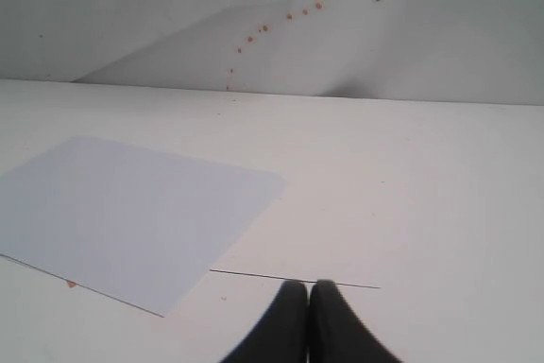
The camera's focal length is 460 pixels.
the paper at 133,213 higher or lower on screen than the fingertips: Higher.
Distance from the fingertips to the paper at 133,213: 37 cm.
